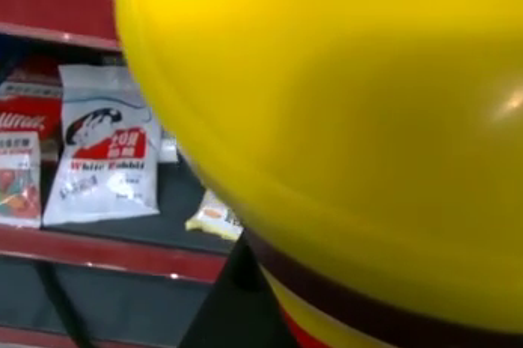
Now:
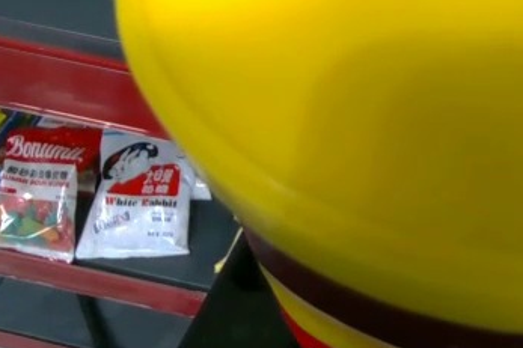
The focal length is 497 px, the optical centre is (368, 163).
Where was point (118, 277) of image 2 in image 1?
[88, 241]
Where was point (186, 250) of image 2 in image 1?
[156, 210]
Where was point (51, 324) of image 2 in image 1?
[16, 309]
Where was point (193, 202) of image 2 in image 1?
[160, 165]
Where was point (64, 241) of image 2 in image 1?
[29, 209]
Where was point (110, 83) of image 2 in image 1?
out of view
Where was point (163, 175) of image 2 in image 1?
[128, 138]
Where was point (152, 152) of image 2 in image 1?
[116, 117]
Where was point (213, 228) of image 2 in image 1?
[181, 188]
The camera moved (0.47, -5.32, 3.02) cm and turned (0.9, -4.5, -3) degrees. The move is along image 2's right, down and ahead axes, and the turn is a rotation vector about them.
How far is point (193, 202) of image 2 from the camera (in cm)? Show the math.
In image 1: (160, 165)
Lens distortion: small
With the camera's turn undone = (160, 165) rotated by (-0.9, 4.5, 3) degrees = (204, 163)
Shift in y = 163 - 202 = -39 px
Pixels from centre = 163 - 163 = 0 px
Depth = (focal length · move down - pixels from centre · move ahead) / shift = (497 · (-5.32) - 0 · 3.02) / (-39) = (-2644.04 - 0) / (-39) = -2644.04 / (-39) = 67.8 cm
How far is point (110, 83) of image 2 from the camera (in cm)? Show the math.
In image 1: out of view, so can't triangulate
Depth ≈ 24.6 cm
